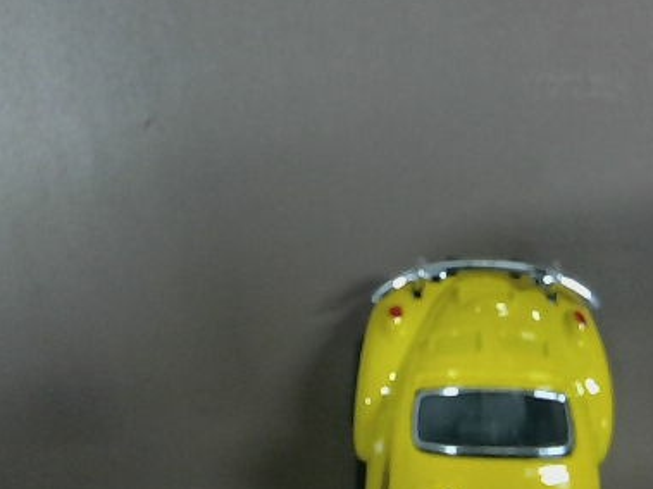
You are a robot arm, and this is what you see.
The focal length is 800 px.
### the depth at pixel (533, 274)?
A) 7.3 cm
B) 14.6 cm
B

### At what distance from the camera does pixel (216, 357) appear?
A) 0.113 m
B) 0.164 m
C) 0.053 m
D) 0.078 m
B

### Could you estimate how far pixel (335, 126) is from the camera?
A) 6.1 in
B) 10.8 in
A

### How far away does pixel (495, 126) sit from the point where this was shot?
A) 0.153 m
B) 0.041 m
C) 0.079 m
A

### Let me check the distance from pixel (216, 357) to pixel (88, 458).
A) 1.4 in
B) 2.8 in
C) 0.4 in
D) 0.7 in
A

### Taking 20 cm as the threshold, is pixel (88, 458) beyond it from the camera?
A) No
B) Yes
A

